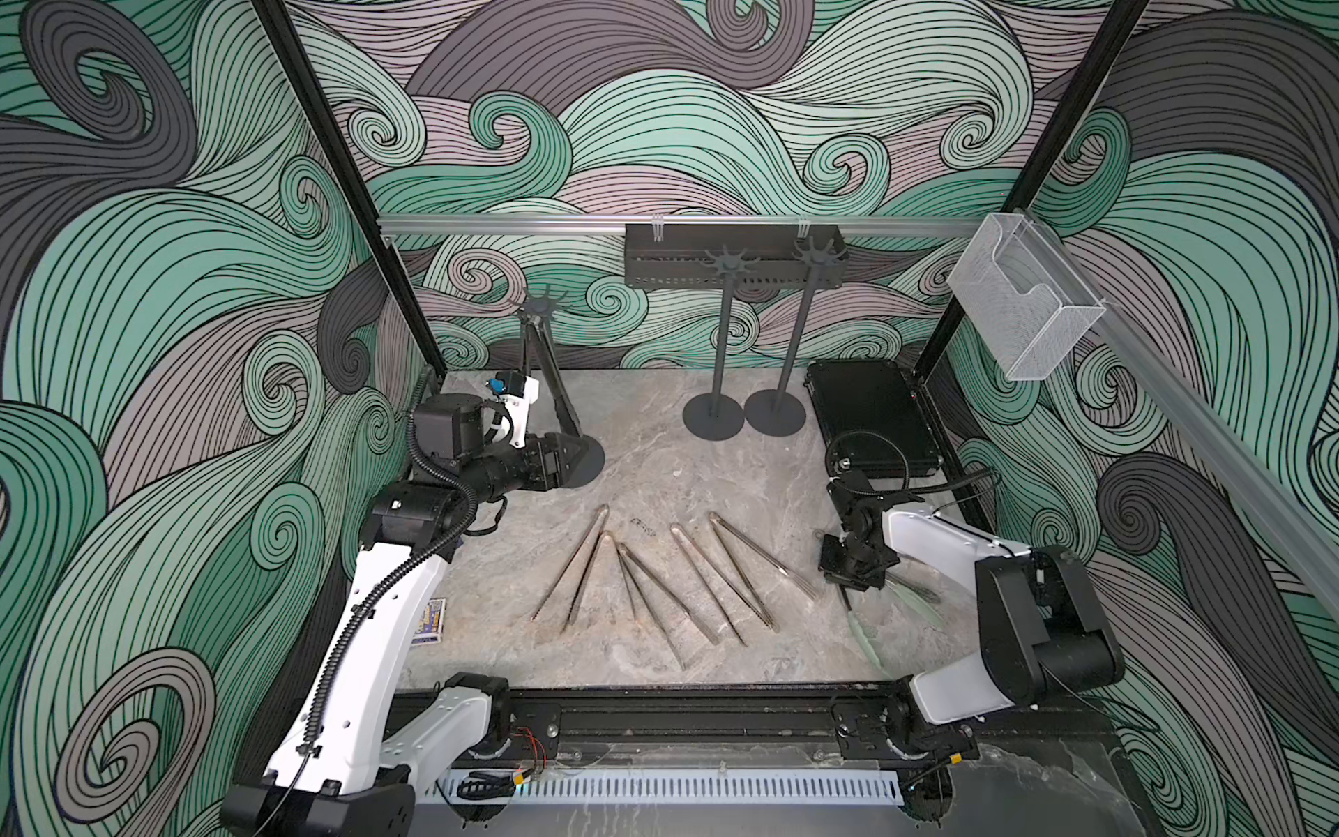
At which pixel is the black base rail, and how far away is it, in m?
(872, 720), 0.750 m
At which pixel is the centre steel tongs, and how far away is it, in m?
(645, 587), 0.897 m
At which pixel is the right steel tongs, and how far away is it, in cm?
(680, 547), 94.1 cm
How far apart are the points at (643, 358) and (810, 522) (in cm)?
55.2
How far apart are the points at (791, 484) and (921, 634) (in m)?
0.34
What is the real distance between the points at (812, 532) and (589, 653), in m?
0.46
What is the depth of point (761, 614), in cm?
86.3
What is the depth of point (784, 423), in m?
1.14
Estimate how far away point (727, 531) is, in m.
0.96
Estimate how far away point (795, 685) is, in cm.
82.1
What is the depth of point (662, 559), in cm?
93.3
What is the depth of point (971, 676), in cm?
54.2
